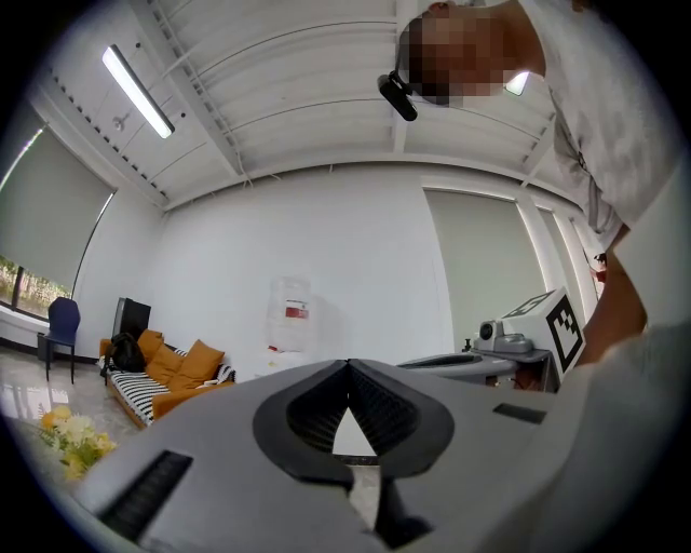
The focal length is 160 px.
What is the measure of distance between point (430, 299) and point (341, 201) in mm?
1223

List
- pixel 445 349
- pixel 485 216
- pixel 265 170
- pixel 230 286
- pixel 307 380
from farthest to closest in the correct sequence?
pixel 265 170
pixel 485 216
pixel 230 286
pixel 445 349
pixel 307 380

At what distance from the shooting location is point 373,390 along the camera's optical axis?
77mm

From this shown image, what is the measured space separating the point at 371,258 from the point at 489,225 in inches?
58.61

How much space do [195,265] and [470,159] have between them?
3.484m

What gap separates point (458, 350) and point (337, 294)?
3.457 feet

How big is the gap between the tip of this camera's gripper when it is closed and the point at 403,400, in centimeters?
5.5

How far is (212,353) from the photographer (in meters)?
1.052

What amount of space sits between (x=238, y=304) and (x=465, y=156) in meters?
2.949

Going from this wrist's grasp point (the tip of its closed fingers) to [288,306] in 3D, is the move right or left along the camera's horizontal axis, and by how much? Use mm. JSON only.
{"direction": "left", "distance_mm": 350}

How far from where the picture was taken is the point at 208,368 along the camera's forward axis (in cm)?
95.1

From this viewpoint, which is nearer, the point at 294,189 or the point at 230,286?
the point at 230,286

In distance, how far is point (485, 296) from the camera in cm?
119.0

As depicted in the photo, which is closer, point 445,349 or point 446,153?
point 445,349

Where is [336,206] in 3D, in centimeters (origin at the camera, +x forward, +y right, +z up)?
(152.9, -9.7, 69.5)

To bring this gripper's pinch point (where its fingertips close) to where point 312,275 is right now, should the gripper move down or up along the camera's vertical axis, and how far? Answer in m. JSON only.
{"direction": "up", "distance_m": 0.063}

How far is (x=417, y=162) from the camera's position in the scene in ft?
5.619

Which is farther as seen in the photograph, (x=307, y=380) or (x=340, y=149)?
(x=340, y=149)

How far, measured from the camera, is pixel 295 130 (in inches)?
54.53

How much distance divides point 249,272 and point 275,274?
0.286 meters

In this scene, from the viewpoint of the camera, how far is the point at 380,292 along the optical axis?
3.931 ft

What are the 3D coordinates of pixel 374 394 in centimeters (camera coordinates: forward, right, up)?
(7.6, 1.5, -6.4)

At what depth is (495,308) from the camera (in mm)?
1143

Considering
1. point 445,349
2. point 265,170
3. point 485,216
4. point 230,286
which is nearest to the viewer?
point 445,349

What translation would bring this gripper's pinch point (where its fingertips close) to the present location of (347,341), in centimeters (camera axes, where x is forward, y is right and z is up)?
(98.9, -0.1, -40.2)

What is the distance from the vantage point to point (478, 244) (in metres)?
1.373

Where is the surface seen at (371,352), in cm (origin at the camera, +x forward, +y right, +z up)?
(105.9, 17.8, -52.2)
